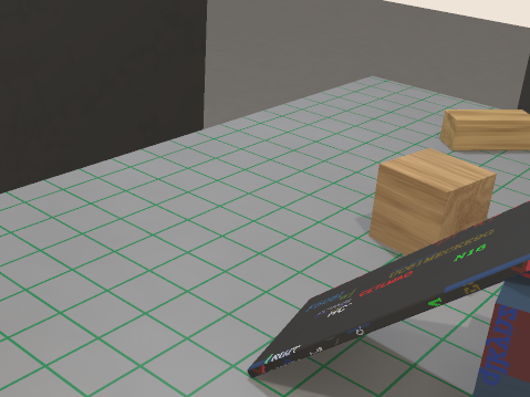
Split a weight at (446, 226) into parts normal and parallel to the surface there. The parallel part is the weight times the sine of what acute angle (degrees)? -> 89
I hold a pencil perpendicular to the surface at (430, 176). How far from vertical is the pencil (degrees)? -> 0
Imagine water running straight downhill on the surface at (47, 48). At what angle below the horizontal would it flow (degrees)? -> 90
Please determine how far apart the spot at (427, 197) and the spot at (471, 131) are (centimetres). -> 18.6
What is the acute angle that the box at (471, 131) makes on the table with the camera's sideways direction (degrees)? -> 11
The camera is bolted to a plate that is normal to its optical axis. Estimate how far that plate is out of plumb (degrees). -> 25
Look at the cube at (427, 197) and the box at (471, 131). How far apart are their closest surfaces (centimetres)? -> 12.4
